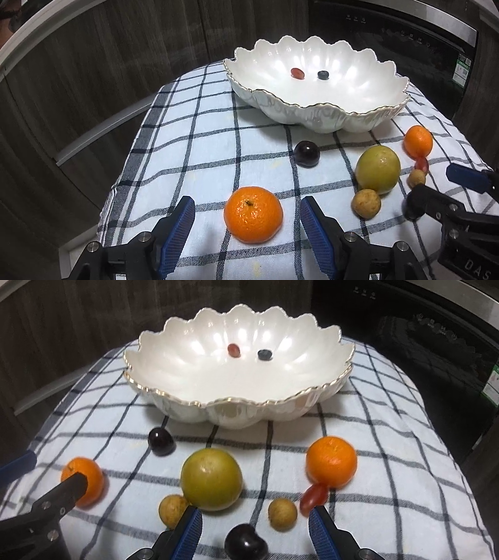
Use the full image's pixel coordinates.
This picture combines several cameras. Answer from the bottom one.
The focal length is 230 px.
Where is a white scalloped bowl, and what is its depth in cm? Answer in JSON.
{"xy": [185, 411], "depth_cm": 18.5}
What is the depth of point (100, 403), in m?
0.264
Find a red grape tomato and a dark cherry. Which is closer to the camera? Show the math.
Red grape tomato: at (314, 497), depth ≈ 16.9 cm
Dark cherry: at (246, 544), depth ≈ 13.7 cm
Depths: 13.7 < 16.9
Answer: dark cherry
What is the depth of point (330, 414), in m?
0.253
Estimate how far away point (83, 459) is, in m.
0.167
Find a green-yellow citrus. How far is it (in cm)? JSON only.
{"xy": [211, 479], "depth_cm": 15.2}
